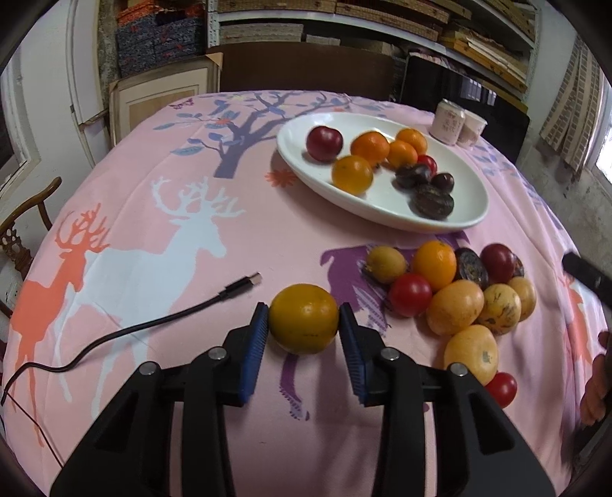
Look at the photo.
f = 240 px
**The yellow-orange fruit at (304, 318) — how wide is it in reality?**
1.4 in

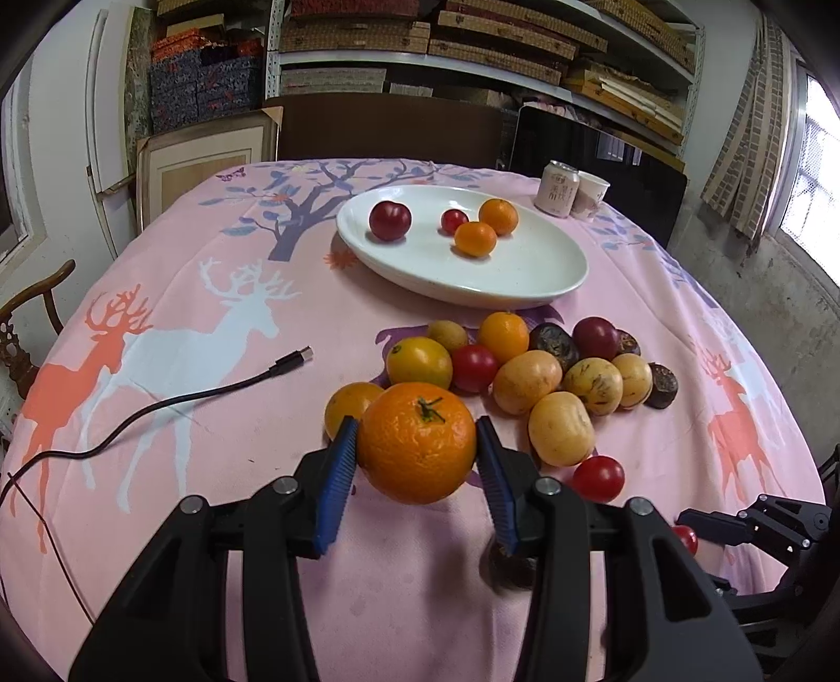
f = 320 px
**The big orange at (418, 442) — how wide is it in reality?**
1.6 in

